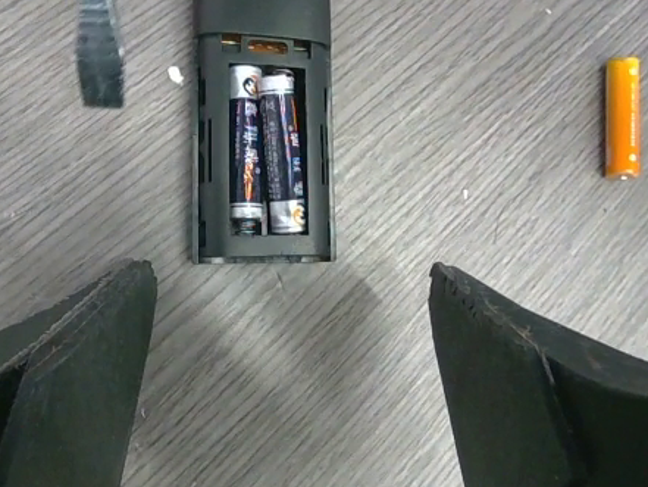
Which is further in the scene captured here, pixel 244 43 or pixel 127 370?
pixel 244 43

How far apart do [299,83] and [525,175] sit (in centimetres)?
8.5

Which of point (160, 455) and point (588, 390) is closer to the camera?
point (588, 390)

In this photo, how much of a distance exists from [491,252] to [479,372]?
0.277 feet

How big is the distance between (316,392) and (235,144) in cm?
7.3

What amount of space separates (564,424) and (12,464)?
73 millimetres

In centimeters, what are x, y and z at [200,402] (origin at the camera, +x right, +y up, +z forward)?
(-3.3, -4.2, 15.7)

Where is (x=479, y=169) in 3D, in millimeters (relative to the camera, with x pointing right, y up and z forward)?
(51, 24, 189)

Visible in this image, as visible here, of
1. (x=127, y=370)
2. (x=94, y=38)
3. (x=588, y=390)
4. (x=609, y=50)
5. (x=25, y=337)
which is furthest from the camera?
(x=609, y=50)

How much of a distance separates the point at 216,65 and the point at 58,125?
0.045 meters

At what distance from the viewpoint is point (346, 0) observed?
0.177 meters

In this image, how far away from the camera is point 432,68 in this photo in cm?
18.6

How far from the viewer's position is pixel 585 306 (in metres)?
0.199

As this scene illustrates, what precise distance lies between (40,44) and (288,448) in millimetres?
129

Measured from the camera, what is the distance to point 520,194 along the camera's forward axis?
0.194 metres

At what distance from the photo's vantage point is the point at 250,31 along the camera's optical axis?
15.3 centimetres

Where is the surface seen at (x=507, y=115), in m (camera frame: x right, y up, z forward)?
(0.062, 0.043, 0.194)

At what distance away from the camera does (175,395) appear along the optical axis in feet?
0.507

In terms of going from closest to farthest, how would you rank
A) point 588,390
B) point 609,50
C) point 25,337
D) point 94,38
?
point 588,390, point 25,337, point 94,38, point 609,50

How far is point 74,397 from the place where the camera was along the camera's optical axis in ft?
0.318

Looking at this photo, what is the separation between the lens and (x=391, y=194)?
17.8 cm

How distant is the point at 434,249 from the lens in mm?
182

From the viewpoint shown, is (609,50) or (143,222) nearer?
(143,222)
